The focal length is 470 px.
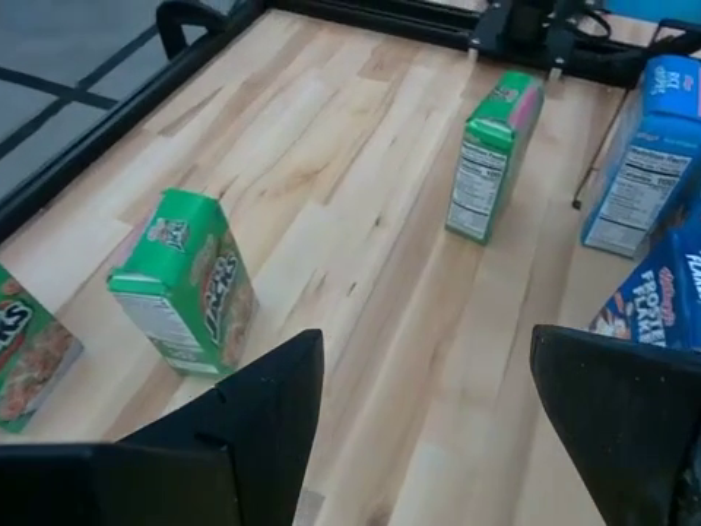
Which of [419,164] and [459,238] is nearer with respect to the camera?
[459,238]

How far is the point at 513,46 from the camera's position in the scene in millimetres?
600

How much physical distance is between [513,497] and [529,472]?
0.133 feet

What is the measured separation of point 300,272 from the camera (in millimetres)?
419

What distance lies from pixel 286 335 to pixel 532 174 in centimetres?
30.3

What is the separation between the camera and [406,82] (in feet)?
1.928

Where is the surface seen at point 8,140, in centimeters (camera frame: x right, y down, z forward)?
(-127.0, -45.3, 183.6)

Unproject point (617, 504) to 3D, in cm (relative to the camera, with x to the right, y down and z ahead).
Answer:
(4.3, 3.9, 7.2)

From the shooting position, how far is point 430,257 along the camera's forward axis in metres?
0.425

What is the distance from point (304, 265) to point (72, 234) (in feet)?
0.720

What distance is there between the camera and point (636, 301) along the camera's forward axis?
236 mm

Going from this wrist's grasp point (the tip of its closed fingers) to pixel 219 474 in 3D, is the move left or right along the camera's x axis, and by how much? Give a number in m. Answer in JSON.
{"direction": "left", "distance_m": 0.033}

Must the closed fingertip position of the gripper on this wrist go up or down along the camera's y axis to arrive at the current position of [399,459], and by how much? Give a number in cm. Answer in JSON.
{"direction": "down", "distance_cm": 11.5}

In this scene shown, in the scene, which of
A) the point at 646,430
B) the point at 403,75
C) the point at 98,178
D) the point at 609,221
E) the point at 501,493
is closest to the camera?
the point at 646,430

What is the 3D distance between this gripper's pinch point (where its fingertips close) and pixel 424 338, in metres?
0.275

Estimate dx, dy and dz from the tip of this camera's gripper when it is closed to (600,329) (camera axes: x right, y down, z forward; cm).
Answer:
(13.5, 2.0, 16.8)

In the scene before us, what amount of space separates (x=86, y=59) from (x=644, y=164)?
2477 millimetres

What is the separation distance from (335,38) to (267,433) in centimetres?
67.3

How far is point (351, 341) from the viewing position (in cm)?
37.7

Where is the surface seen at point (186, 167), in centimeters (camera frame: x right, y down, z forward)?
(-17.0, -9.9, 50.5)

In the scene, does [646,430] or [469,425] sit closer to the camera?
[646,430]

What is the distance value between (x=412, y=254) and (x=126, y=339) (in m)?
0.247

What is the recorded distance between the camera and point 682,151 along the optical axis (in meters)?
0.277

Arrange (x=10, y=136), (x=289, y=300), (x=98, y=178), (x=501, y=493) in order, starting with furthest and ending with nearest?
(x=10, y=136), (x=98, y=178), (x=289, y=300), (x=501, y=493)

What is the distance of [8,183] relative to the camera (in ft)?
5.550

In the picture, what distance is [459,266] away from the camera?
0.418 metres

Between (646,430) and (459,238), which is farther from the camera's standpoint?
(459,238)
